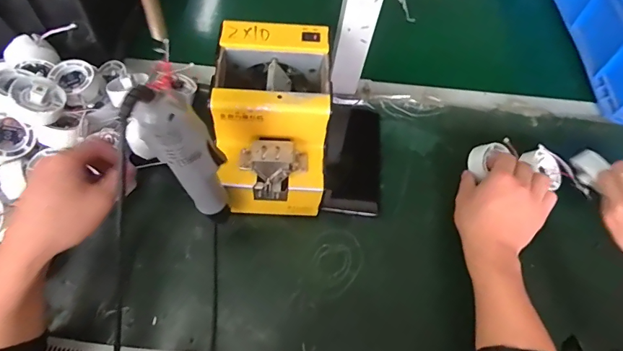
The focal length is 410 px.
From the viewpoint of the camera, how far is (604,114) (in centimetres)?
61.8

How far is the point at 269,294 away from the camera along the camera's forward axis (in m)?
0.462

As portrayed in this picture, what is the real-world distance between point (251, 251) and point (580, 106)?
21.36 inches

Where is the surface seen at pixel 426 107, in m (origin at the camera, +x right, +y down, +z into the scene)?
(0.165, -0.100, 0.589)

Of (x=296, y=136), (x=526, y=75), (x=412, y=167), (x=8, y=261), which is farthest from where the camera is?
(x=526, y=75)

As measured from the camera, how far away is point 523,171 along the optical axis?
481 mm

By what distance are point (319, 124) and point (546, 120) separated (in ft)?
1.241

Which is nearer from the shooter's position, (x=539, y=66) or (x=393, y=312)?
(x=393, y=312)

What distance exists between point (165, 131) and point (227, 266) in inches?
8.83

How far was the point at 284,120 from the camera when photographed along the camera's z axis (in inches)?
16.67

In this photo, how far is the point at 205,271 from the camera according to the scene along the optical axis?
46.6 centimetres

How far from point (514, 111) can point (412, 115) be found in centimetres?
15.3

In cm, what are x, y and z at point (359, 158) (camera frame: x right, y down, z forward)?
(8.7, -3.2, 74.6)

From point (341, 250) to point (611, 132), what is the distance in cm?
44.4

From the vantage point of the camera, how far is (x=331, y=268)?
480mm

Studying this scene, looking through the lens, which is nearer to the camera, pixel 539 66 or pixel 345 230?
pixel 345 230

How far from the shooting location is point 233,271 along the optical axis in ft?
1.542

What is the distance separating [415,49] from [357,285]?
0.434 m

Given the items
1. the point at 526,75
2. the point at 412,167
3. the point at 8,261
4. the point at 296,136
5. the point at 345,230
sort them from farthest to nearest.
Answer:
1. the point at 526,75
2. the point at 412,167
3. the point at 345,230
4. the point at 296,136
5. the point at 8,261

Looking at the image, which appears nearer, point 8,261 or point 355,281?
point 8,261

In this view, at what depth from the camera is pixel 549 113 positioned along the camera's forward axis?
0.602 m

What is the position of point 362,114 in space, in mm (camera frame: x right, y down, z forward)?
(89, -110, 726)

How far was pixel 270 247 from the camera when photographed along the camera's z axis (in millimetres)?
489
